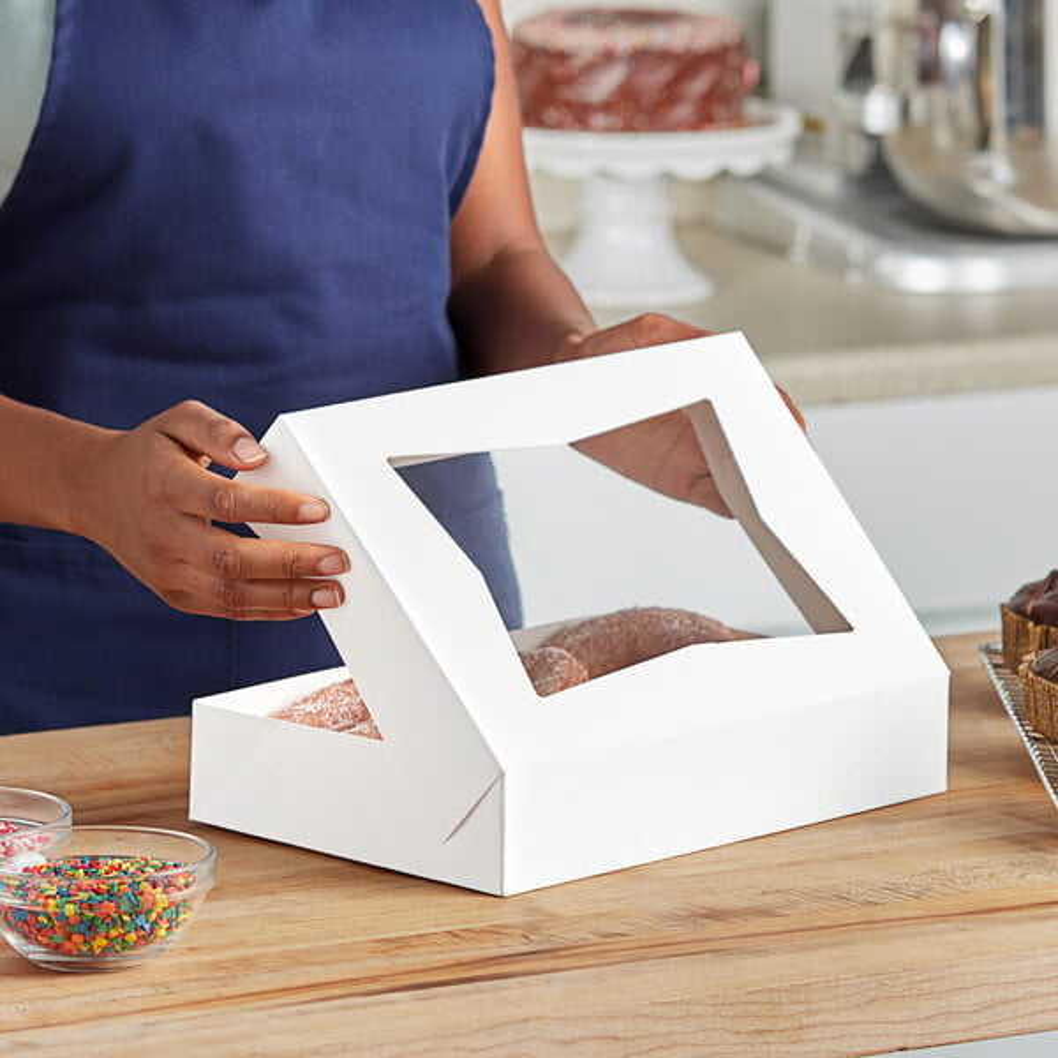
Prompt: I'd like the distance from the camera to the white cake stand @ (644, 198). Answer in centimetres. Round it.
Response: It's 333 cm away.

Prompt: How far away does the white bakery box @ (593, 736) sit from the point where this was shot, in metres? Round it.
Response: The camera is 1.71 m from the white bakery box @ (593, 736).

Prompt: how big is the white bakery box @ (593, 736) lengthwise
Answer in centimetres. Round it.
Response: My estimate is 38 cm.

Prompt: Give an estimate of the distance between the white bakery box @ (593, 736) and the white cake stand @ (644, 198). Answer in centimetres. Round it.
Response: Best guess: 169 cm.

